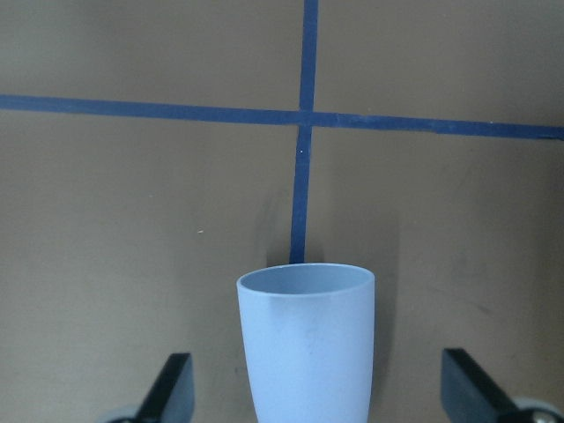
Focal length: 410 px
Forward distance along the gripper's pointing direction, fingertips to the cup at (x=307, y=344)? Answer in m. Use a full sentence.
The forward offset of the cup at (x=307, y=344) from the gripper's fingertips along the approach axis is 0.042 metres.

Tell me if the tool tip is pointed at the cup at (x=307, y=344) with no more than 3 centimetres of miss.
yep

